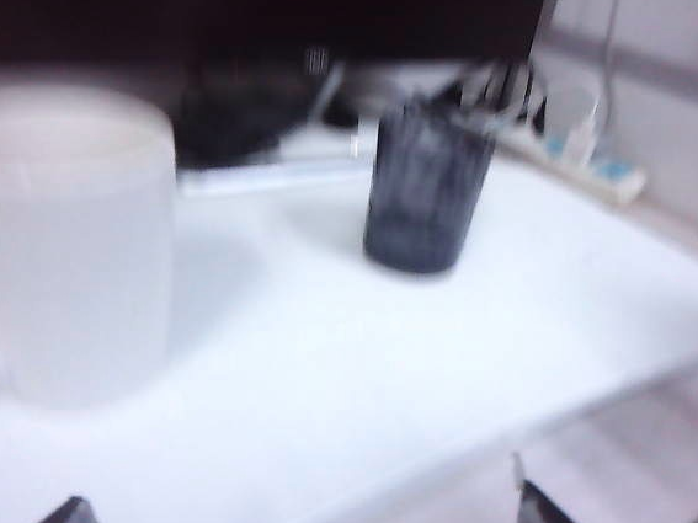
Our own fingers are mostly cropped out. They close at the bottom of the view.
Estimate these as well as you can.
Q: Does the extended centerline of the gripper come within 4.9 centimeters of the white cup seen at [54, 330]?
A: no
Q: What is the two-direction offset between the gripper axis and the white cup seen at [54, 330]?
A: The gripper should go 4.3 inches to the left and 1.7 inches down.
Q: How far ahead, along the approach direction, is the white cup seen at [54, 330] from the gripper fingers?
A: Still 4.6 inches.
